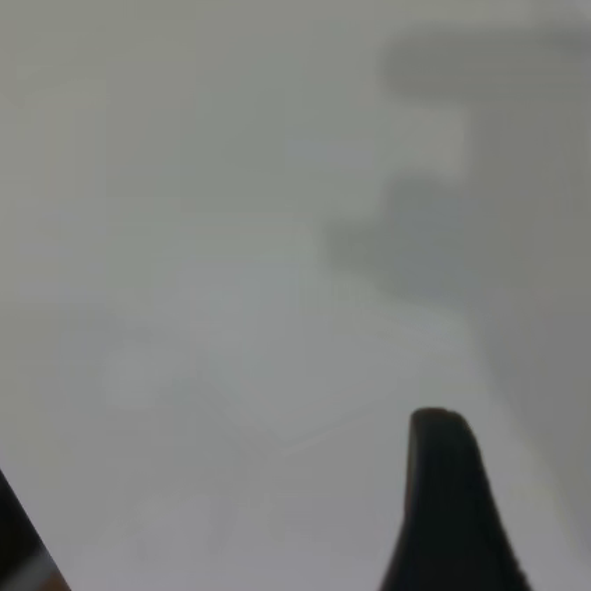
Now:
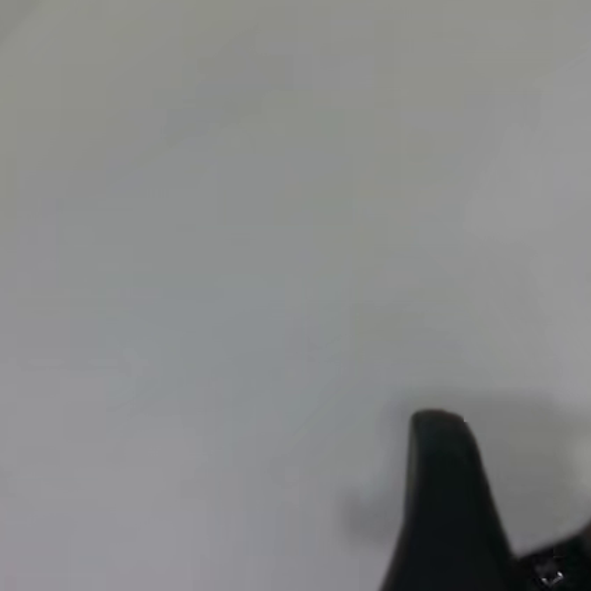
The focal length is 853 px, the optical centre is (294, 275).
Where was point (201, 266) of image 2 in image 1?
[331, 230]
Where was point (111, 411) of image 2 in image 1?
[224, 429]
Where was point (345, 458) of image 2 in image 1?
[570, 496]
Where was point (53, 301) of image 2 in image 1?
[120, 284]
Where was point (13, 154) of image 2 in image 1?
[21, 69]
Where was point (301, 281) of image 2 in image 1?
[489, 249]
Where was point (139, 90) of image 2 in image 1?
out of view
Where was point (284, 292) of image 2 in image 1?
[463, 266]
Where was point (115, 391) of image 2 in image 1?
[226, 404]
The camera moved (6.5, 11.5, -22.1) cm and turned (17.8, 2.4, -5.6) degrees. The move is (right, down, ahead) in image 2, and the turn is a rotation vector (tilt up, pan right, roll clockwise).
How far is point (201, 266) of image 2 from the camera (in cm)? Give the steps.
Match in image 1: (331, 230)
Lens distortion: small
With the camera's turn undone = (331, 230) rotated by (-17.8, -2.4, 5.6) degrees = (287, 502)
Parallax in y = 502 - 266 = 236 px
Pixels from centre = 502 - 275 = 227 px
Depth = (focal length × move down - pixels from centre × move ahead) / parallax = (853 × 11.5 - 227 × (-22.1)) / 236 = (9809.5 - (-5016.7)) / 236 = 14826.2 / 236 = 62.8 cm
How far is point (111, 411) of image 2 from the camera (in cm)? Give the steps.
Match in image 1: (224, 429)
Lens distortion: small
With the camera's turn undone = (224, 429) rotated by (-17.8, -2.4, 5.6) degrees = (147, 720)
Parallax in y = 720 - 411 = 309 px
Pixels from centre = 720 - 275 = 445 px
Depth = (focal length × move down - pixels from centre × move ahead) / parallax = (853 × 11.5 - 445 × (-22.1)) / 309 = (9809.5 - (-9834.5)) / 309 = 19644 / 309 = 63.6 cm
